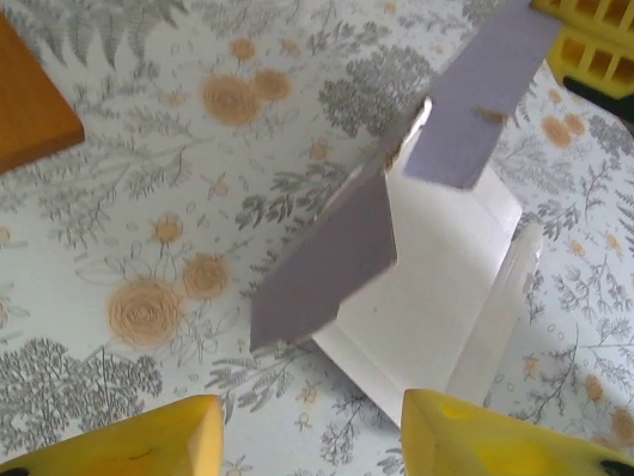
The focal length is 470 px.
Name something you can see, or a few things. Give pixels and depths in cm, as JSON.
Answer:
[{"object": "counter", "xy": [158, 172], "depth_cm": 30.5}]

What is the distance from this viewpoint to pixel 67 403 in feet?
0.766

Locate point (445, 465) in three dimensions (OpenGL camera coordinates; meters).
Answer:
(0.018, -0.033, -0.066)

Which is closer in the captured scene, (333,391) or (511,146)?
(333,391)

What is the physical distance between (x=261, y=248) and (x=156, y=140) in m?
0.102

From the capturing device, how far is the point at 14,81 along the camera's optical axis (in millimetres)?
271

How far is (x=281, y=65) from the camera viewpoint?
1.275ft

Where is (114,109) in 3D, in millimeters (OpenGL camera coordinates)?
(-137, 87, -311)

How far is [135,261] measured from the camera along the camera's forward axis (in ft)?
0.907

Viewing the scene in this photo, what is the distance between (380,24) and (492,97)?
360 millimetres

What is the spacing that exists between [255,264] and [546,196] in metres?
0.314

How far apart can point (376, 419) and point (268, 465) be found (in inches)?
3.02

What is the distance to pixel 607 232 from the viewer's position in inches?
18.90

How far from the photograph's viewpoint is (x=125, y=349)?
0.255 metres

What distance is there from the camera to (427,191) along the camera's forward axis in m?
0.399

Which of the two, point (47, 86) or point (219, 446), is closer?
point (219, 446)

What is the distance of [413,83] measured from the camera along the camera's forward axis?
0.450 m

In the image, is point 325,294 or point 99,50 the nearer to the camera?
point 325,294
